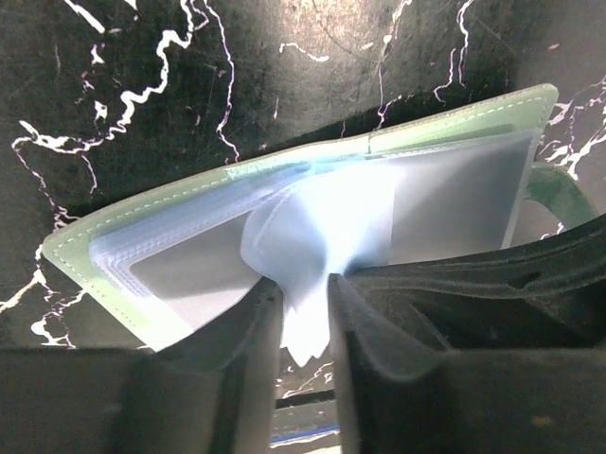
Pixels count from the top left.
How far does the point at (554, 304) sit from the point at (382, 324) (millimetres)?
47
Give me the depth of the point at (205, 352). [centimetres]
7.6
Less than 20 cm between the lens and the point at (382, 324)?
yes
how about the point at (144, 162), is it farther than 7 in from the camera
no
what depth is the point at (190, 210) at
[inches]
5.1
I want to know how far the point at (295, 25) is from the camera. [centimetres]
9.7
